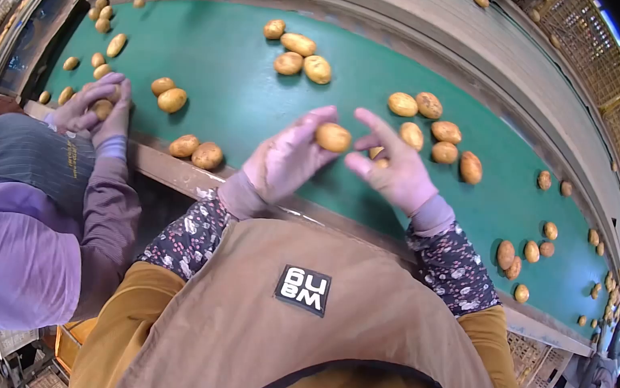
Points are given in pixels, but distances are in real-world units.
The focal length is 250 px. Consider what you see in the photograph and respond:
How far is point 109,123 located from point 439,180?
582mm

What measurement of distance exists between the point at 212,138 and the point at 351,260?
327 mm

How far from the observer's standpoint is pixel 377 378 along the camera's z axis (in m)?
0.127

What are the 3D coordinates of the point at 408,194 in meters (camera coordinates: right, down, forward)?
(0.116, -0.001, 0.276)

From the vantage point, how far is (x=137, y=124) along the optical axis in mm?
410

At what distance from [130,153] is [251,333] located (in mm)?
406

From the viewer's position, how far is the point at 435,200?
28.0cm

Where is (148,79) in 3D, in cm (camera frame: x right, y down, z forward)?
(-32.9, -25.3, 40.4)

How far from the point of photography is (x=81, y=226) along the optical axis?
0.238m

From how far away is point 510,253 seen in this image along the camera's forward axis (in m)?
0.382

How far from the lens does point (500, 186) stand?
0.421 metres

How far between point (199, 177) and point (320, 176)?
19.4cm

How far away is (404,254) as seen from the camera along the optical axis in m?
0.377

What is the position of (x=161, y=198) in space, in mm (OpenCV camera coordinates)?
(-313, 4, 463)

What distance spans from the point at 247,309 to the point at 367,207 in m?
0.306

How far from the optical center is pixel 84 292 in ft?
0.557

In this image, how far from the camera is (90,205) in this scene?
0.794ft

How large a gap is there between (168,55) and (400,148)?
1.583 feet
